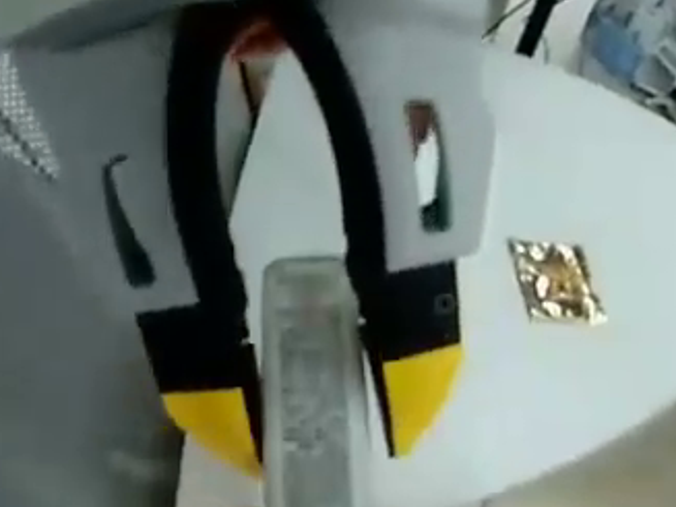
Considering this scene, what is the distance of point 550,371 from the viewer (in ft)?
0.721

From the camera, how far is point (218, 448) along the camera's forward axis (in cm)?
10.0

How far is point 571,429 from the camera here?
19.8 cm

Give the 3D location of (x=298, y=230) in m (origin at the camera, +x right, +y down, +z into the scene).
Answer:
(-0.023, -0.014, 0.253)

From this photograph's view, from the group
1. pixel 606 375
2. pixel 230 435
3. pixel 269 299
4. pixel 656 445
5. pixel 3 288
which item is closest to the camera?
pixel 656 445

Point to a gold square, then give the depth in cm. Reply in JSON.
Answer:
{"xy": [557, 282], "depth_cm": 26.2}

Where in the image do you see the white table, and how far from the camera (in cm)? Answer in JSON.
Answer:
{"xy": [664, 245], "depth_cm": 32.0}

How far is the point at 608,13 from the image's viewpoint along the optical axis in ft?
9.022

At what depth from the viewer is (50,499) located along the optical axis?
0.460 feet

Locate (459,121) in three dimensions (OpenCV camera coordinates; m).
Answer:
(0.023, -0.026, 0.079)

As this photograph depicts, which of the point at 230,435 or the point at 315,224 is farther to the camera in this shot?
the point at 315,224

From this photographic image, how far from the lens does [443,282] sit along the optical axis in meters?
0.091

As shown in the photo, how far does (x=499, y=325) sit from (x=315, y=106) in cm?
22.1

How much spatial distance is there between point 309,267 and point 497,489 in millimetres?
144

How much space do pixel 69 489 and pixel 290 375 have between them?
0.135m

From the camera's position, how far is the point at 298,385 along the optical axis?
10.8cm

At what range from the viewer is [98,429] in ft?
0.547

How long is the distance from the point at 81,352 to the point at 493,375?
214 millimetres

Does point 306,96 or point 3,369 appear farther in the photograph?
point 306,96
